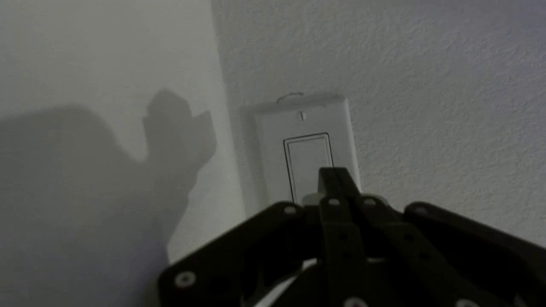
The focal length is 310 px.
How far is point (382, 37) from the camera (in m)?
0.225
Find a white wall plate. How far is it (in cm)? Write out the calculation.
Pixel: (304, 124)
Edges: (262, 156), (353, 142)
Size in pixels = √((353 − 262)² + (156 − 142)²) = 92 px
Actual size ≈ 6.9 cm
Distance = focal length × actual size / size in pixels = 310 × 6.9 / 92 = 23.2 cm
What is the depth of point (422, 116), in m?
0.228
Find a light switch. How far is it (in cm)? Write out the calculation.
Pixel: (308, 152)
Edges: (288, 172), (332, 165)
Size in pixels = √((332 − 288)² + (172 − 165)²) = 45 px
Actual size ≈ 3.3 cm
Distance = focal length × actual size / size in pixels = 310 × 3.3 / 45 = 22.7 cm
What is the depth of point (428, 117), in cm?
22.8
